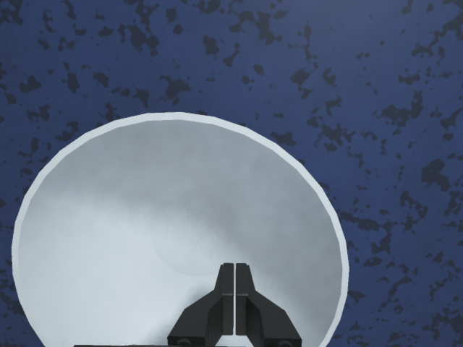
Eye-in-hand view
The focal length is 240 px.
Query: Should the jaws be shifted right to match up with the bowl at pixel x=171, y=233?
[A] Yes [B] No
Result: [B]
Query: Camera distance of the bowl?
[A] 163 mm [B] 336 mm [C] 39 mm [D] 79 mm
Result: [A]
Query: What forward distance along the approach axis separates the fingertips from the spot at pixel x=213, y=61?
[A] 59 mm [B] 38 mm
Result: [B]
